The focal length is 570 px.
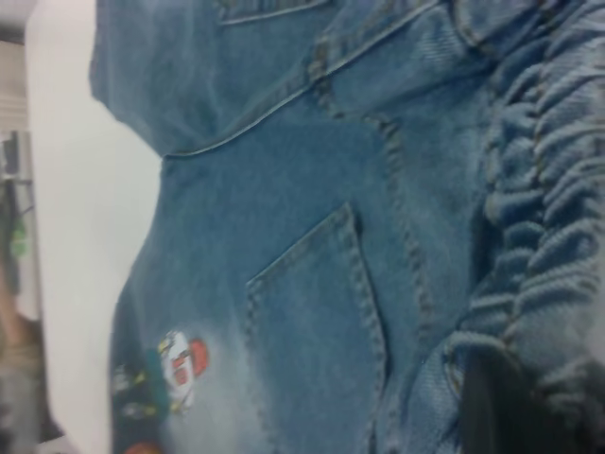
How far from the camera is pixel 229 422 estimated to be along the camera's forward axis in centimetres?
37.6

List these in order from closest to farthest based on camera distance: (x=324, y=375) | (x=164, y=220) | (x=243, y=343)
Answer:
(x=324, y=375), (x=243, y=343), (x=164, y=220)

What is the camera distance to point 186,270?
15.82 inches

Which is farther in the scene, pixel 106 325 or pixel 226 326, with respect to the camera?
pixel 106 325

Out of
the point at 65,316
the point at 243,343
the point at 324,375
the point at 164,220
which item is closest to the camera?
the point at 324,375

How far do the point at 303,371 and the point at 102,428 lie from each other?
19.55 inches

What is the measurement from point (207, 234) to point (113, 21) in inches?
9.60

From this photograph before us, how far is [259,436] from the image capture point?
13.58 inches

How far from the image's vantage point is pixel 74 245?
756 millimetres

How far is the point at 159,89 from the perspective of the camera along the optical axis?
1.382 ft

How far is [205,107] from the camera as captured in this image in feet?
1.203

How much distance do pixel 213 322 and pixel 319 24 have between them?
203 millimetres

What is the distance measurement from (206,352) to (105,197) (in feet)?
0.986

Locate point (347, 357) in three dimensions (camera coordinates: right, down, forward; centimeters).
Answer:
(2.3, 5.9, 27.1)

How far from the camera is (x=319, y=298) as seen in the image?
28.5 centimetres

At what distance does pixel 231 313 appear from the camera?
0.360 m

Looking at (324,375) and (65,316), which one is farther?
(65,316)

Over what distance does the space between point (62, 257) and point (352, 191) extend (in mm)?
657

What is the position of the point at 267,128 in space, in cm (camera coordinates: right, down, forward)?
(-1.7, -5.7, 31.3)

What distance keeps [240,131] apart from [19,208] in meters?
1.707

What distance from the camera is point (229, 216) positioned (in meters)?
0.350

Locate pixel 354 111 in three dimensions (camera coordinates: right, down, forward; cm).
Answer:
(2.5, -5.3, 25.3)
